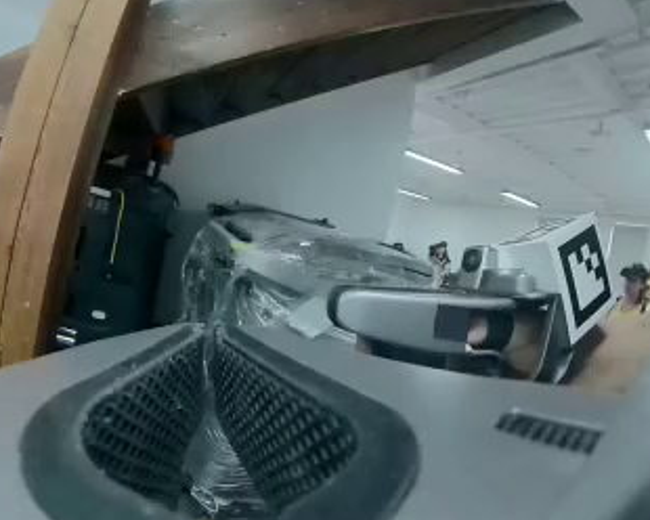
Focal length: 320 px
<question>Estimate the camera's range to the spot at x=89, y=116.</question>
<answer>40 centimetres</answer>
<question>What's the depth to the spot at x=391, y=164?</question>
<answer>258 centimetres</answer>
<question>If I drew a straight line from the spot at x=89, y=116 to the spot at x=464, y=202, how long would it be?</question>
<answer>425 centimetres</answer>
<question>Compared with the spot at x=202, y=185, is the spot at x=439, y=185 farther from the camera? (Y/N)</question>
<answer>Y</answer>
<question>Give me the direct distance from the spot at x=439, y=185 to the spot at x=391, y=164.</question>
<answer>141 centimetres</answer>
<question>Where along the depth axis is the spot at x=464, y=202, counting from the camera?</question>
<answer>404 centimetres</answer>
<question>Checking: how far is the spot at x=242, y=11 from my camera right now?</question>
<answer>60 centimetres</answer>
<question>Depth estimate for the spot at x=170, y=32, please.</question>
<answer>54 centimetres</answer>
